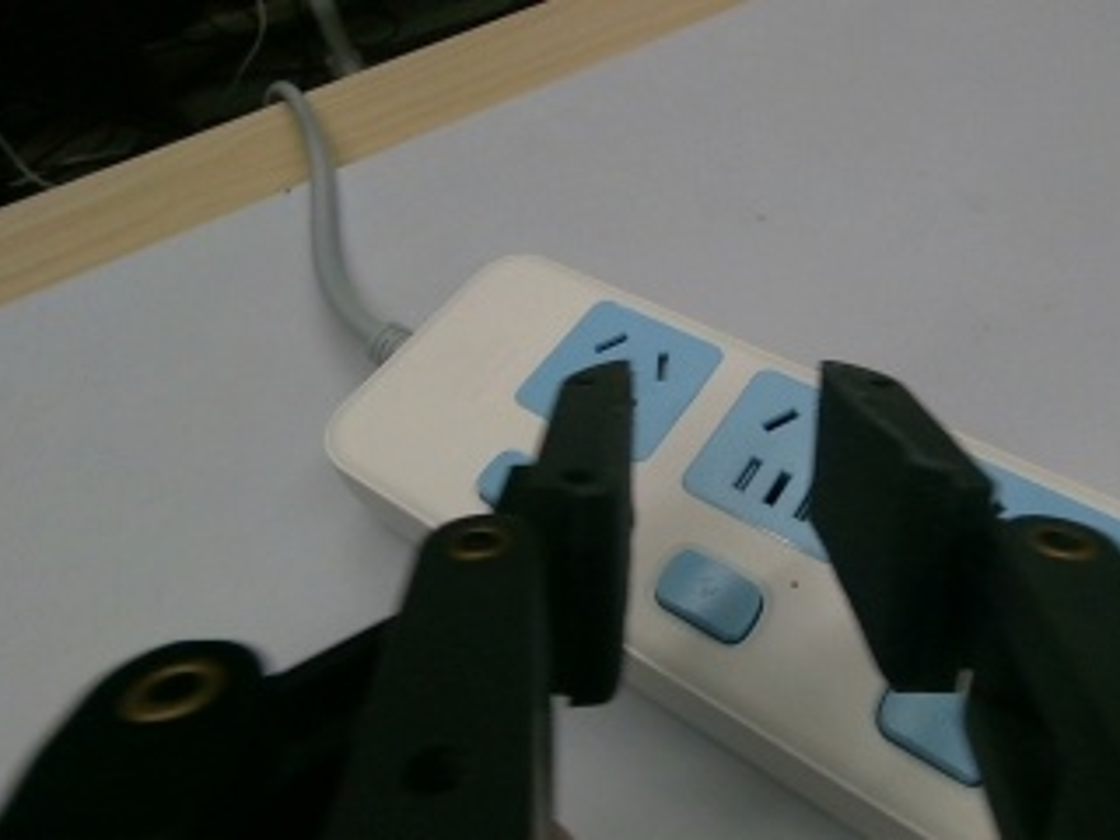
[request] What depth does the camera see the blue socket at, in millimetres? Tell me briefly.
[reply] The distance from the camera to the blue socket is 147 millimeters.
[request] Set the gripper width for the blue button: how wide is it, in millimetres? Tell me briefly.
[reply] The true width of the blue button is 12 millimeters.
[request] the depth at the strip, in millimetres? Tell me briefly.
[reply] Along the camera's viewing axis, the strip is 162 millimeters out.
[request] Longest visible extent of the blue button, in millimetres? Tell me briefly.
[reply] At its longest, the blue button measures roughly 18 millimeters.
[request] I'd like the distance from the camera to the blue button. I need it in millimetres. Tell me briefly.
[reply] The camera sees the blue button at a depth of 132 millimeters.
